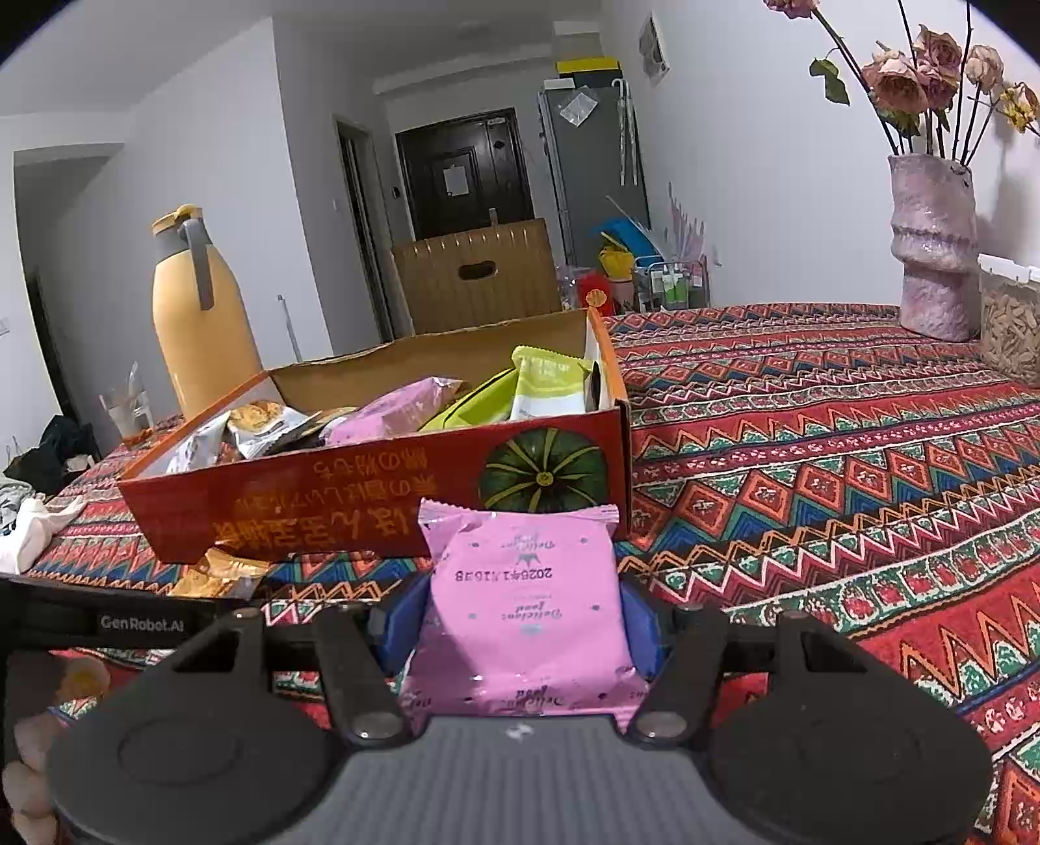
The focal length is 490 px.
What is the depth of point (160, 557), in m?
0.27
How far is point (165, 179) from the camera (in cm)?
205.1
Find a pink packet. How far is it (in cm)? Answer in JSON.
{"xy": [406, 409], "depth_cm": 27.2}
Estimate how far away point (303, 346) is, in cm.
265.9
